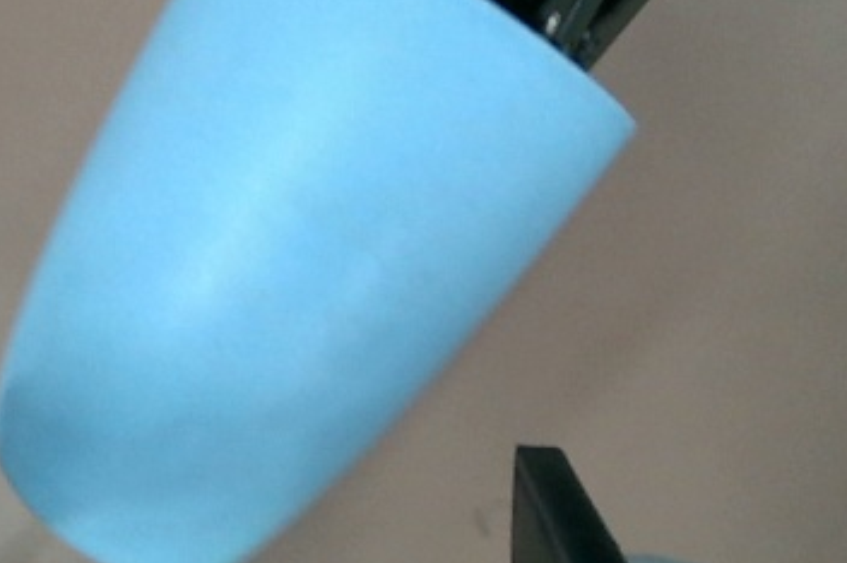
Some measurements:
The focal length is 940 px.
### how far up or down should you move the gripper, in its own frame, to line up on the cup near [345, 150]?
up: 2.4 inches

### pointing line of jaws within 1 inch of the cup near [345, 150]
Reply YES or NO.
NO

